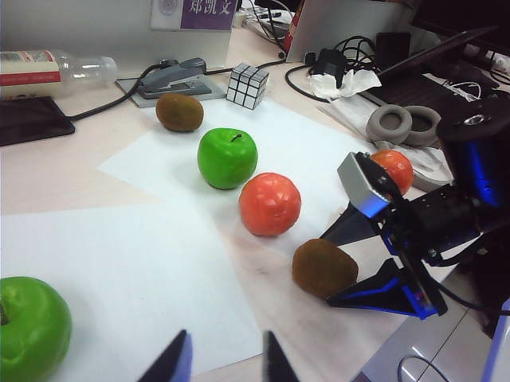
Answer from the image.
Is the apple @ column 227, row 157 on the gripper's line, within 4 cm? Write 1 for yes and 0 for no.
0
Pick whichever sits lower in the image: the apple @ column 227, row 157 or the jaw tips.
the jaw tips
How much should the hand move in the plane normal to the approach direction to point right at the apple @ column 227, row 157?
left by 3.7 cm / down by 10.1 cm
